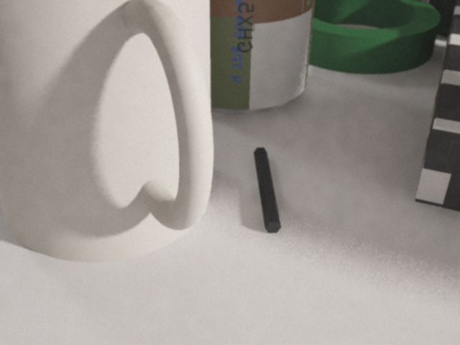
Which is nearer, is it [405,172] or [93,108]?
[93,108]

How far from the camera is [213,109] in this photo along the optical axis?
0.304 meters

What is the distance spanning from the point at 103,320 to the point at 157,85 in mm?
80

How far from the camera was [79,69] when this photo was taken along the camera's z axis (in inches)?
6.60

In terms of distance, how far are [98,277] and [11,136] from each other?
58 mm

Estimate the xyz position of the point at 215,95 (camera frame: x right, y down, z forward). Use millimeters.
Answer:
(-7, -40, 296)

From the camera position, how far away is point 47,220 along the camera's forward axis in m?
0.202

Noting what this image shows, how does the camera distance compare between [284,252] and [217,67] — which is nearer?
[284,252]

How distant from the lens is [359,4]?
41.8cm

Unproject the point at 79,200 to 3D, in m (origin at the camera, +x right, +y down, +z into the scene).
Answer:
(-0.052, 0.010, 0.194)

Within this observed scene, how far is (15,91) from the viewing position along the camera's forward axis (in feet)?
0.571

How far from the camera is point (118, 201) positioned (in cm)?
19.7

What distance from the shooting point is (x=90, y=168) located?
187 millimetres

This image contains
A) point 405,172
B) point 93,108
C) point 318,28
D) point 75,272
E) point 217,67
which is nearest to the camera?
point 93,108

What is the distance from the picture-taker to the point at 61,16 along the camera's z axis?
0.519 ft

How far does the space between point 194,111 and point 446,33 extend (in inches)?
12.14

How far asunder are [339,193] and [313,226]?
0.027 meters

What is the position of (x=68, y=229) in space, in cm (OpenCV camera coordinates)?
(-5.8, 2.1, 20.2)

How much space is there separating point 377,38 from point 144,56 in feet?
0.679

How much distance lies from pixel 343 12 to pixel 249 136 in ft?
0.605

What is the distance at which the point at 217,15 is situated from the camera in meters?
0.272

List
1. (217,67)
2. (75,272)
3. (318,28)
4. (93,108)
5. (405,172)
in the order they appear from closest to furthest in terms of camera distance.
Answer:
(93,108), (75,272), (405,172), (217,67), (318,28)
